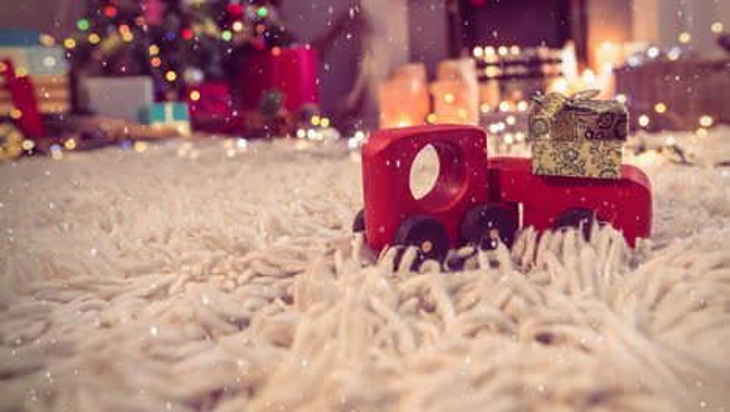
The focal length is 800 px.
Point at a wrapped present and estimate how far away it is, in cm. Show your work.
Position in the image: (577, 136)
Edges: (531, 130), (624, 141)
Size in the image = √((624 − 531)² + (141 − 130)²) = 94 px
True size ≈ 6.5 cm
Depth = focal length × true size ÷ size in the image = 800 × 6.5 ÷ 94 = 55.3 cm
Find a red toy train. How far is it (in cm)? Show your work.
Position in the image: (484, 194)
Edges: (365, 188), (649, 206)
Size in the image = √((649 − 365)² + (206 − 188)²) = 285 px
True size ≈ 19.7 cm
Depth = focal length × true size ÷ size in the image = 800 × 19.7 ÷ 285 = 55.3 cm
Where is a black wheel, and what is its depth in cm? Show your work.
Position in the image: (487, 227)
Edges: (460, 227), (515, 228)
Size in the image = √((515 − 460)² + (228 − 227)²) = 55 px
True size ≈ 3.8 cm
Depth = focal length × true size ÷ size in the image = 800 × 3.8 ÷ 55 = 55.3 cm
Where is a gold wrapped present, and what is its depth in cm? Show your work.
Position in the image: (577, 117)
Edges: (531, 116), (627, 120)
Size in the image = √((627 − 531)² + (120 − 116)²) = 96 px
True size ≈ 6.7 cm
Depth = focal length × true size ÷ size in the image = 800 × 6.7 ÷ 96 = 55.8 cm
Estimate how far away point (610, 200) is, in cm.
54.5
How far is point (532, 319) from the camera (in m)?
0.438
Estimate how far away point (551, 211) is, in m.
0.561
